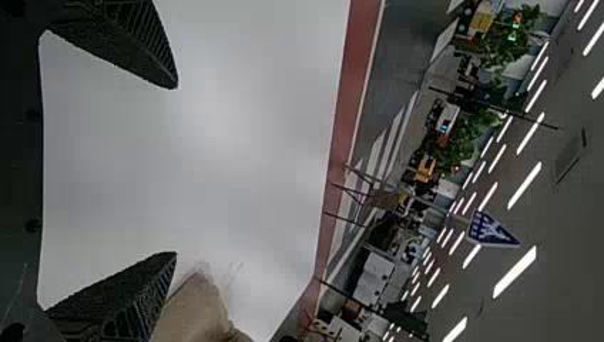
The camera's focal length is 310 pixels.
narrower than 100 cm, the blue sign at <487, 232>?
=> yes
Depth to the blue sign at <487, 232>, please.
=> I'd estimate 3.076 m.
